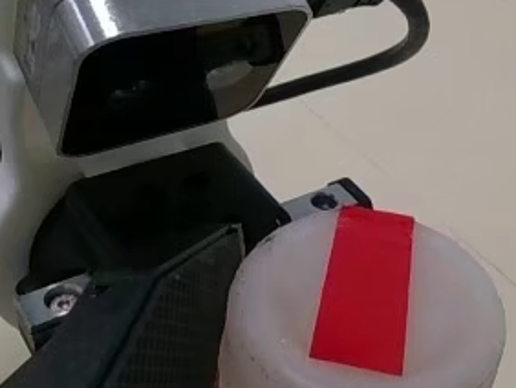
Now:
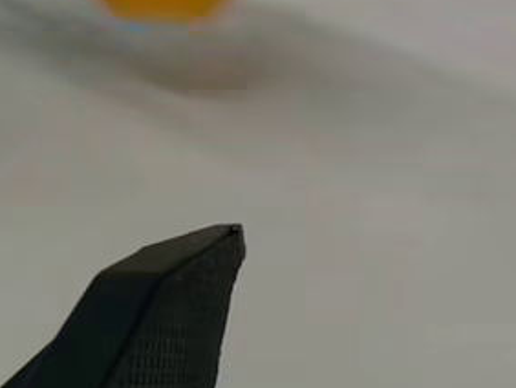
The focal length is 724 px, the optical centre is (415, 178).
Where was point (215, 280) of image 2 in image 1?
on the gripper
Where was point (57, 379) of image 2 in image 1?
on the gripper
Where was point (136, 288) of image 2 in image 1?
on the gripper
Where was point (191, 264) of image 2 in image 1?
on the gripper
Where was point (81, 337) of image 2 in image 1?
on the gripper
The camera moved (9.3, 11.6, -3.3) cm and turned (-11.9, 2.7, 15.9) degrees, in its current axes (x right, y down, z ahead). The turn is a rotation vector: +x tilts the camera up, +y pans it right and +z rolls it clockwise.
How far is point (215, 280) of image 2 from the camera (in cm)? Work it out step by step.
In image 1: it moves with the camera, so can't triangulate
Estimated depth ~ 9.1 cm
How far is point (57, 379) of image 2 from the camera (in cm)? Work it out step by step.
In image 1: it moves with the camera, so can't triangulate
Estimated depth ~ 6.2 cm
